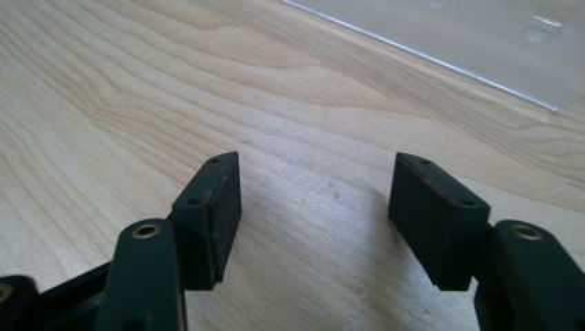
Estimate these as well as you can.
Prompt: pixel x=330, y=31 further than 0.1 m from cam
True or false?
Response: true

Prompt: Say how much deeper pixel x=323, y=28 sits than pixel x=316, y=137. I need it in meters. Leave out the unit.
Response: 0.032

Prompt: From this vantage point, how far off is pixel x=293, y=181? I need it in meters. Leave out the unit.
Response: 0.120

